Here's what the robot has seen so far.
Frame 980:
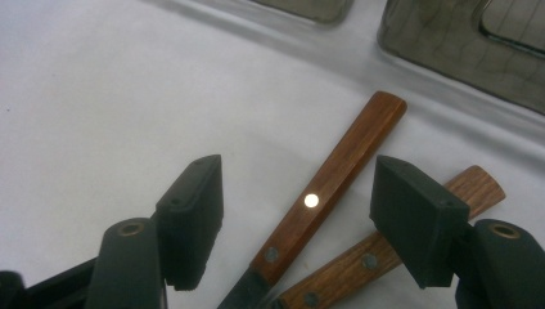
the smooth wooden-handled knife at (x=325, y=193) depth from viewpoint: 0.118 meters.
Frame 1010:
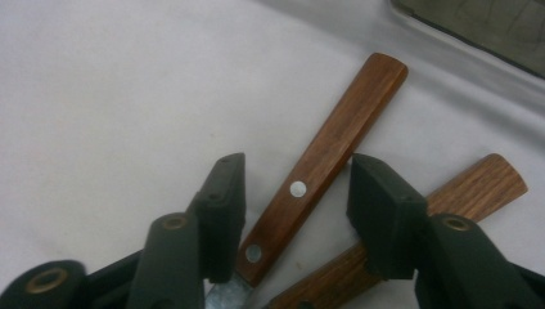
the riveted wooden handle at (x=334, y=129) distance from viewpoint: 0.103 meters.
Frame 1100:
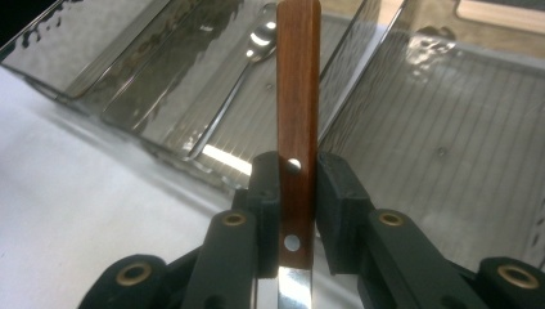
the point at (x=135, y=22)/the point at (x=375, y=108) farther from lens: The point at (x=135, y=22).
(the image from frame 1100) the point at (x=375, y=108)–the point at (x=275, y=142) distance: 0.103 meters.
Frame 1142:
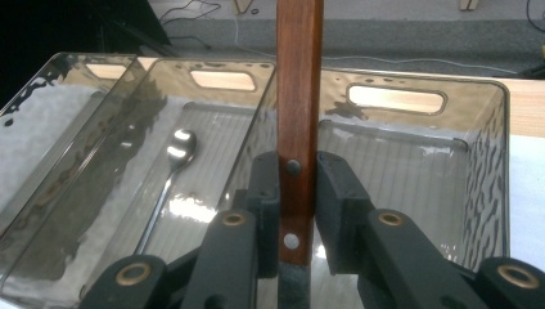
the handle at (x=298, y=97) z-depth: 0.086 meters.
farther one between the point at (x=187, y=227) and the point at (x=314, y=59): The point at (x=187, y=227).
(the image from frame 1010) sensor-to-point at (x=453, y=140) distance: 0.109 meters.
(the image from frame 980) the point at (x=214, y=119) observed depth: 0.149 meters.
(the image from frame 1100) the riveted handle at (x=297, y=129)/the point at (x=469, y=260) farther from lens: The point at (x=469, y=260).
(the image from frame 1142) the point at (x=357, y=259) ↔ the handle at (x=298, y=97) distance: 0.049 meters.
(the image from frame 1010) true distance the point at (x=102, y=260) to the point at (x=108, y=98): 0.071 meters.
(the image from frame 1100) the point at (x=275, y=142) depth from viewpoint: 0.275 meters.
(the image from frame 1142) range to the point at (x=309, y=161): 0.088 meters.
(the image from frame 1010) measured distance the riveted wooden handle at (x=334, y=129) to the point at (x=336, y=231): 0.040 meters.
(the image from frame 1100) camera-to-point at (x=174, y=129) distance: 0.304 meters.
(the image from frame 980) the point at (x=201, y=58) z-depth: 0.161 meters.
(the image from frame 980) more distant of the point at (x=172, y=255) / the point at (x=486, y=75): The point at (x=486, y=75).
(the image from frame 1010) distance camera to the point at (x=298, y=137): 0.116 meters.
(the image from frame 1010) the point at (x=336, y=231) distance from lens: 0.109 meters.
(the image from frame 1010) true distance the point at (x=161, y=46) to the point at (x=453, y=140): 0.131 meters.
